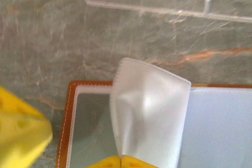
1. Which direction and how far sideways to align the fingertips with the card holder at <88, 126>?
Left by 2.6 centimeters
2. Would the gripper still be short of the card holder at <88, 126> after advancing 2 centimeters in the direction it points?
Yep
